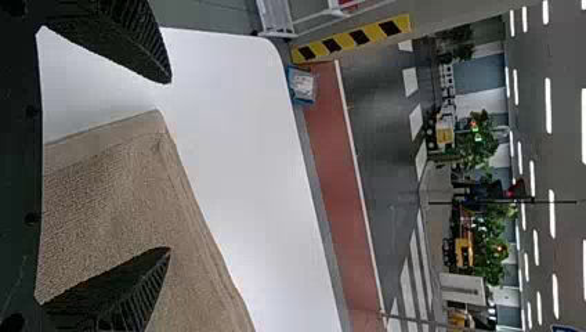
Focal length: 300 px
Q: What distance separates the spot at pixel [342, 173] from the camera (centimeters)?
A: I'd say 280.7 centimeters.
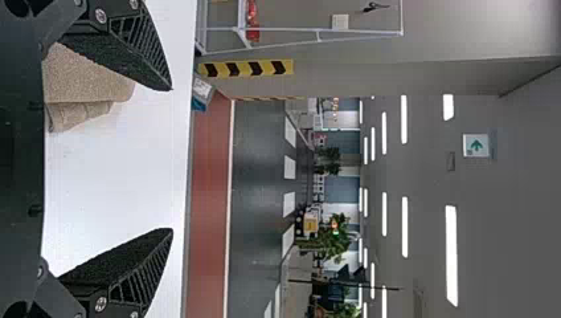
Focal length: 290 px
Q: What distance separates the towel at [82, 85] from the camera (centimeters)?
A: I'd say 31.4 centimeters.
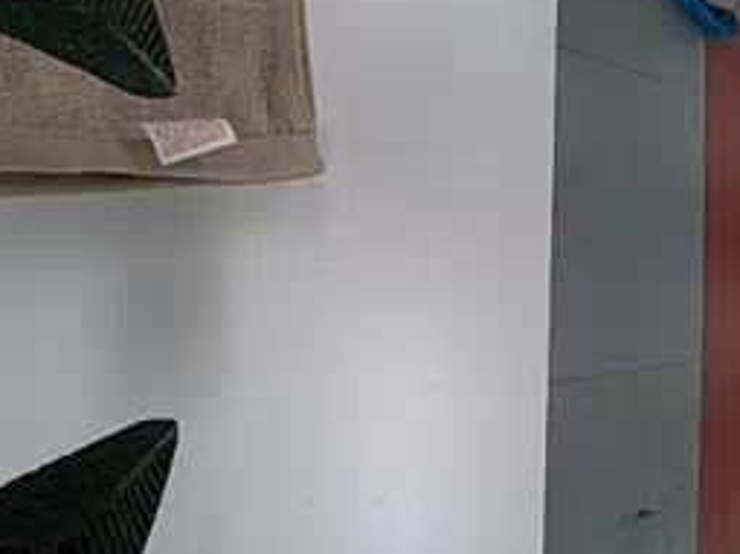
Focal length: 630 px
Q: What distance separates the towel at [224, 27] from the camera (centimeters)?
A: I'd say 24.6 centimeters.
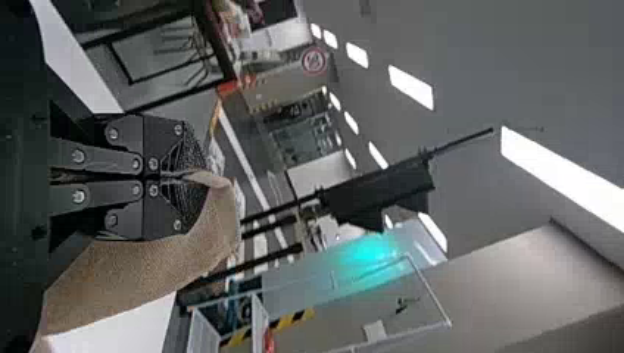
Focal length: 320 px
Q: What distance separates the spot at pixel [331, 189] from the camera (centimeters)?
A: I'd say 211.6 centimeters.
